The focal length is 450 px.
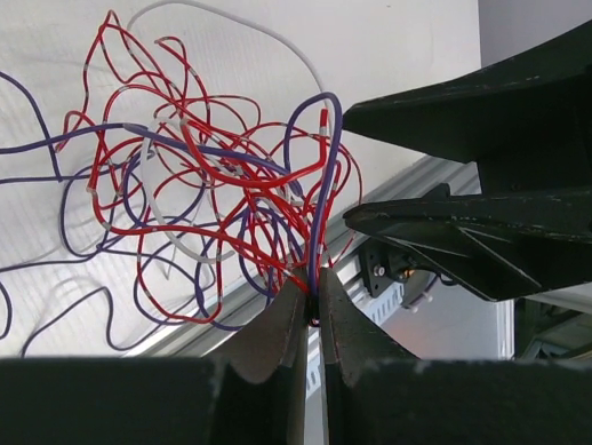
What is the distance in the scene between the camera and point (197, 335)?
362mm

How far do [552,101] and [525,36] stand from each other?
60.0cm

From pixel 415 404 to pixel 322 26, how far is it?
416 mm

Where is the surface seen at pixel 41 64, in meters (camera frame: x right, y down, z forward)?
(-0.145, -0.090, 0.258)

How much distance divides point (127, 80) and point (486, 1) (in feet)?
1.97

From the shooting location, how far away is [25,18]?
250 millimetres

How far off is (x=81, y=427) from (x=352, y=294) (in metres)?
0.47

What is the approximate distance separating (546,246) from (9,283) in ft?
0.92

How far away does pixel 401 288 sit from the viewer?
1.871ft

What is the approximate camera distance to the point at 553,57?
15.8 centimetres

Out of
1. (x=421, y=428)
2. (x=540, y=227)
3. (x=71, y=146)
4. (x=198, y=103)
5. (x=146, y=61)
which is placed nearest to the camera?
(x=421, y=428)

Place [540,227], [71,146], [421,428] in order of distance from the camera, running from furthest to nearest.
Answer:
[71,146] > [540,227] > [421,428]

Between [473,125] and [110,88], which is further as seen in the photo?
[110,88]

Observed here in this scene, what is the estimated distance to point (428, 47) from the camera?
522 millimetres

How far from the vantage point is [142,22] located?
293 mm

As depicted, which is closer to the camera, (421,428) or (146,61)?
(421,428)

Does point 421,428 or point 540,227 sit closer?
point 421,428

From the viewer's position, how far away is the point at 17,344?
0.27 metres

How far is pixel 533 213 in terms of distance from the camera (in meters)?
0.13

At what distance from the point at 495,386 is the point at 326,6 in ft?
1.39

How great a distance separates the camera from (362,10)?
0.43m

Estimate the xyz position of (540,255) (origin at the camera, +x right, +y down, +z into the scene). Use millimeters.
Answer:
(90, 12, 162)

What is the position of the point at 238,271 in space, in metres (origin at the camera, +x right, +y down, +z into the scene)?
(-0.051, 0.042, 0.383)
